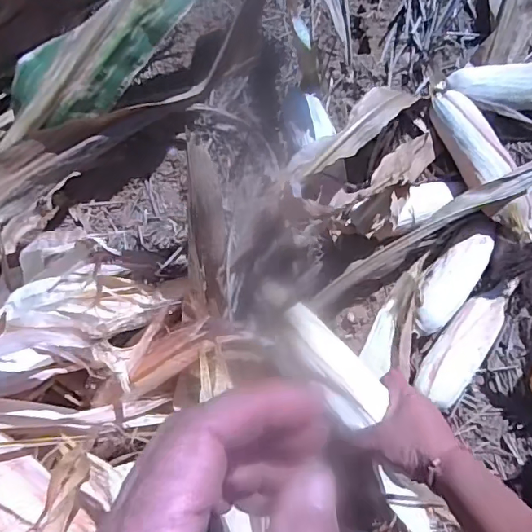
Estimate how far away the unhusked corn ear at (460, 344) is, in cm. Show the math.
Edge pixels: (515, 278), (436, 405)
Physical size ≈ 18.8 cm
Apparent size = √((515 − 436)² + (405 − 278)²) = 150 px
Focal length ≈ 480 px
Depth = focal length × physical size / apparent size = 480 × 18.8 / 150 = 60.2 cm
